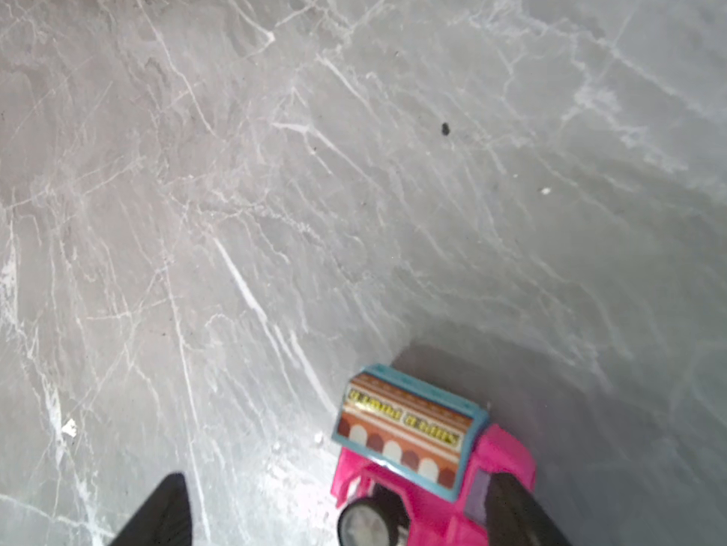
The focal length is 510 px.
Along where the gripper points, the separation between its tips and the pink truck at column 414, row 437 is 12mm.
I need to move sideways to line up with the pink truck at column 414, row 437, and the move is 17mm to the right.
